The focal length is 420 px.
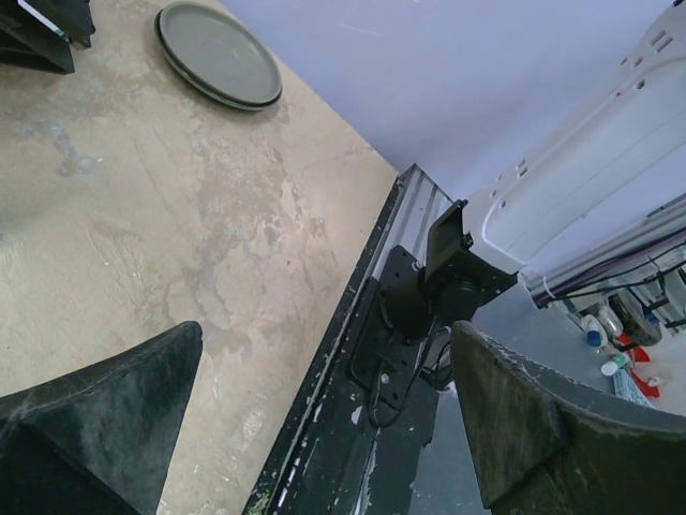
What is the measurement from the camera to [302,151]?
1.674ft

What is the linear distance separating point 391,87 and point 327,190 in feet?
0.681

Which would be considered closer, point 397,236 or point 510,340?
point 397,236

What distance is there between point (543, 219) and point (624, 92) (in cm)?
9.3

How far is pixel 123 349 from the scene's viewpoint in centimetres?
27.9

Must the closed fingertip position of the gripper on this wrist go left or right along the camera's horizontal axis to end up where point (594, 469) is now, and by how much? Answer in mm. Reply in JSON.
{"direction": "right", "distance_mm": 46}

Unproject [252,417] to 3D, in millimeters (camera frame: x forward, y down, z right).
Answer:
(313, 118, -72)

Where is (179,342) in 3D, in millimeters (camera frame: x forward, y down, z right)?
(128, 25, -52)

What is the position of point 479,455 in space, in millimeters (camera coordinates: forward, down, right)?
(116, 54, 37)

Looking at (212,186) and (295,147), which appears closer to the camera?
(212,186)

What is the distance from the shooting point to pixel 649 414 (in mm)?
69

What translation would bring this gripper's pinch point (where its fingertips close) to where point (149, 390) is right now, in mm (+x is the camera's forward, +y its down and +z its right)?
(-41, 9, -43)

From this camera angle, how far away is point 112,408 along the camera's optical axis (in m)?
0.090

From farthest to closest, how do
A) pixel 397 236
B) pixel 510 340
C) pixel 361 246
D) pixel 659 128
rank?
1. pixel 510 340
2. pixel 397 236
3. pixel 361 246
4. pixel 659 128

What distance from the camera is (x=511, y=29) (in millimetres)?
512

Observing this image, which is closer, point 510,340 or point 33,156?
point 33,156

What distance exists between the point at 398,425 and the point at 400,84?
0.454 meters

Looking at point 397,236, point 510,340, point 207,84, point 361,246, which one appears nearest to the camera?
point 207,84

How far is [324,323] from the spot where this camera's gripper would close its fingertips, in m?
0.256

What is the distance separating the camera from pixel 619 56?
19.34 inches

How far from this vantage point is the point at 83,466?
0.264 ft

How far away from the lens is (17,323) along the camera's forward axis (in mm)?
249

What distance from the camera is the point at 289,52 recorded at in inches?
23.57

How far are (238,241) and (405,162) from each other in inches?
14.47

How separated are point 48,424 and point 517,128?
0.626 metres

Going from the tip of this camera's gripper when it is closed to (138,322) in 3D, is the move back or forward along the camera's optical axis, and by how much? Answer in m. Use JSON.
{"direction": "forward", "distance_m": 0.146}

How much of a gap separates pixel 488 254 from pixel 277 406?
206 millimetres
